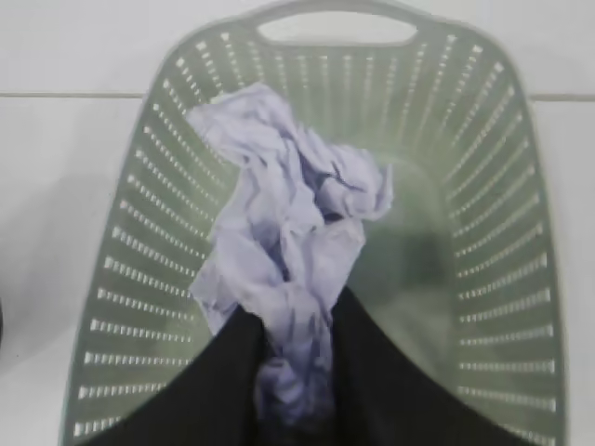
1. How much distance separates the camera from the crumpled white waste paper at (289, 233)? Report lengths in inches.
3.5 inches
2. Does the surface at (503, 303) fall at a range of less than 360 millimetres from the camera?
yes
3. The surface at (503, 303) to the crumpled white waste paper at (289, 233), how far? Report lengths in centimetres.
13.0 centimetres
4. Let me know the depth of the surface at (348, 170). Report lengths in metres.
0.099 metres
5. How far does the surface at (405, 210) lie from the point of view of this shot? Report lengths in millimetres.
249 millimetres
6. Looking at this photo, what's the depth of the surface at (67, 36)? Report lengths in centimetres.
32.8 centimetres
